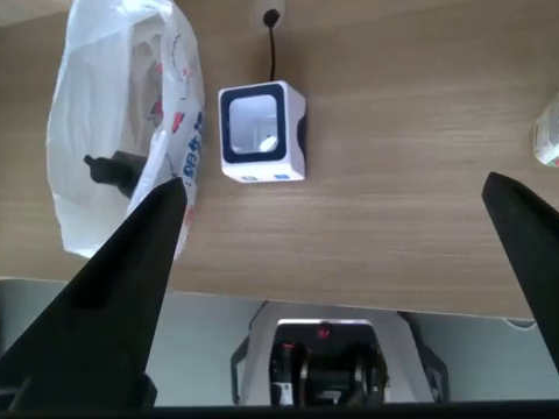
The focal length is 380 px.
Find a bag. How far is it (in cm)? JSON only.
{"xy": [126, 109], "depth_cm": 54.1}
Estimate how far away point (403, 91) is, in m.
0.46
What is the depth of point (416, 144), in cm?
44.2
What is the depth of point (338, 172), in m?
0.47
